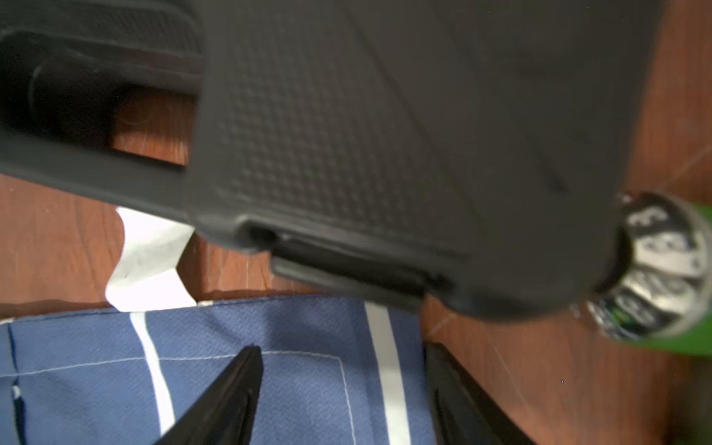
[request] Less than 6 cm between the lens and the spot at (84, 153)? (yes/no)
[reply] No.
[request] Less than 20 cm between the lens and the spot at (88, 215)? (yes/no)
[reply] Yes.
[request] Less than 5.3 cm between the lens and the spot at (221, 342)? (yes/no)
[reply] No.
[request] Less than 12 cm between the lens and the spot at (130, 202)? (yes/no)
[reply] Yes.
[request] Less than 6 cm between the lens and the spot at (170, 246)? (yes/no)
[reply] No.
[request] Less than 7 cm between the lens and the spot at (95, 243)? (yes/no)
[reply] No.
